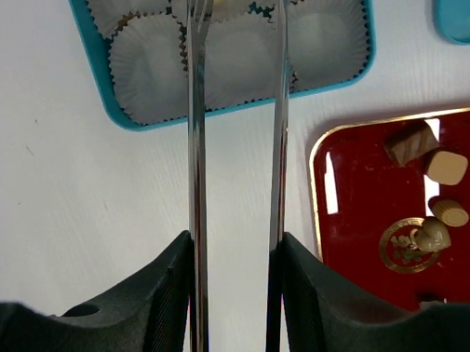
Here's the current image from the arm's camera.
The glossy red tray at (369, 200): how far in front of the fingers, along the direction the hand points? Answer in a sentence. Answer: The fingertips would come level with the glossy red tray after a forward move of 0.114 metres.
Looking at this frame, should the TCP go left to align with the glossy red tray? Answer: No
